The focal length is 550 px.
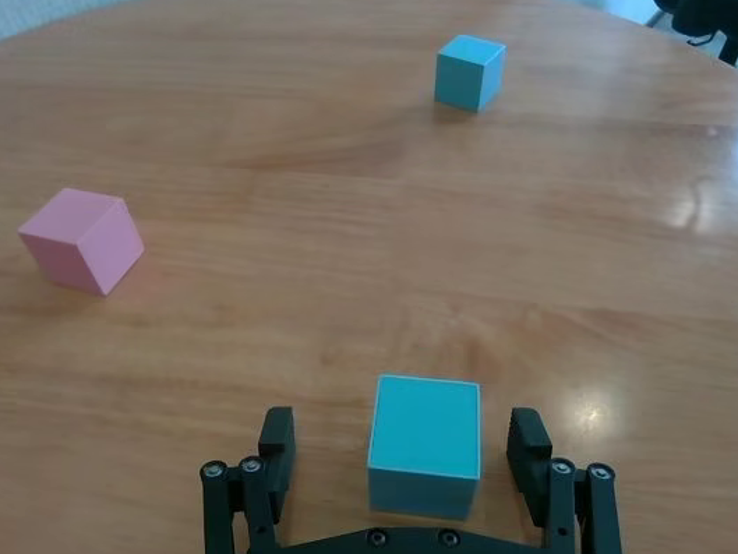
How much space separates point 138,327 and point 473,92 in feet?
0.738

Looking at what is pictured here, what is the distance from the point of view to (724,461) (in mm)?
176

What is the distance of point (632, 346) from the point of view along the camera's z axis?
208 mm

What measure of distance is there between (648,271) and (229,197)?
19.9 cm

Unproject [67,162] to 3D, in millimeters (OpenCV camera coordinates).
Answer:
(-168, -64, 303)

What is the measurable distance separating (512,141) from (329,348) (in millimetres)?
170

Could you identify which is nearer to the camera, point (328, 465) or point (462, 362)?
point (328, 465)

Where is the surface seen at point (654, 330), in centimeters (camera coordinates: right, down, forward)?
(11.2, 2.1, 21.4)

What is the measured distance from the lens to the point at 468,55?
316mm

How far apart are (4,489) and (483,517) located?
0.501 ft

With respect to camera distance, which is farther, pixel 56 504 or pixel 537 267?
pixel 537 267

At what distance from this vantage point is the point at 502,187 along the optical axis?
0.279m

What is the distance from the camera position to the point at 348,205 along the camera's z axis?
271mm

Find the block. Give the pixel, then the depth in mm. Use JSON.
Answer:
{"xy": [426, 444], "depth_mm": 147}

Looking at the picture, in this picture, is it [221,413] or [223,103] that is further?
[223,103]

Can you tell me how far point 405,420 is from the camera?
15.3 cm

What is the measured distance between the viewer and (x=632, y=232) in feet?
0.832

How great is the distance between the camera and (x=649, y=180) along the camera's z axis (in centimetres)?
28.0
